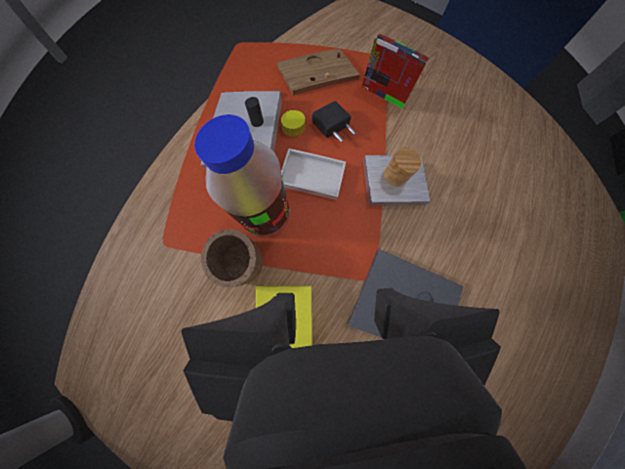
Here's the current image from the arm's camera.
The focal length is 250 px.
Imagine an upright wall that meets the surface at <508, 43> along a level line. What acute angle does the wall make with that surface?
0 deg.
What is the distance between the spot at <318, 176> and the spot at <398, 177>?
9 cm.
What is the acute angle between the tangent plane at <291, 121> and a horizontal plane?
0 deg.
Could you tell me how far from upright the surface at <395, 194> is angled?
90 deg.
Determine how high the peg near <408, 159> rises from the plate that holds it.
4 cm.
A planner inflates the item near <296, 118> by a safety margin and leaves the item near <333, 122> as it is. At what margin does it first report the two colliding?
1 cm.
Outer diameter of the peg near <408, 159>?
3 cm.
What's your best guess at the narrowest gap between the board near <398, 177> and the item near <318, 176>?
2 cm.
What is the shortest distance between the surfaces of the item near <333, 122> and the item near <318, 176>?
2 cm.
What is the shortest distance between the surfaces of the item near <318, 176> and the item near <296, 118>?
2 cm.
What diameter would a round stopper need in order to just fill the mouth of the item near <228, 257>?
4 cm.
